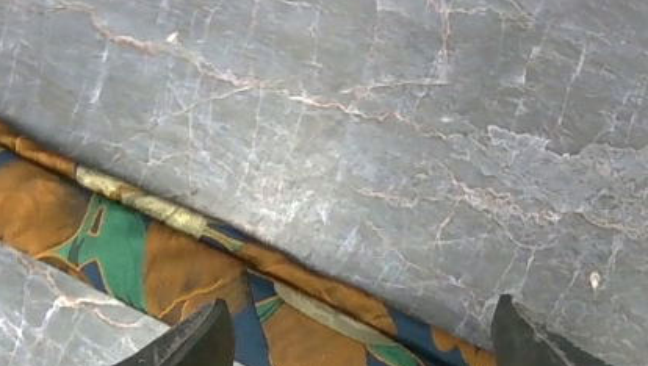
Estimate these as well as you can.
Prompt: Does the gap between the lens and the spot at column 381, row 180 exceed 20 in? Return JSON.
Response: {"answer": false}

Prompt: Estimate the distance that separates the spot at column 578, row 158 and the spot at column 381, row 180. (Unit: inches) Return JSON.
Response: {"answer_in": 2.6}

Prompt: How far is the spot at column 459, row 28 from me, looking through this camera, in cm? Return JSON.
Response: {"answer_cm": 22.9}

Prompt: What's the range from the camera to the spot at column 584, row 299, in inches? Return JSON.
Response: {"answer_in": 8.3}

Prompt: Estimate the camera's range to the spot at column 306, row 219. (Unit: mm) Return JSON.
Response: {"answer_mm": 234}

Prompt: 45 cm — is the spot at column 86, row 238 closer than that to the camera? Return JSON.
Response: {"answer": true}

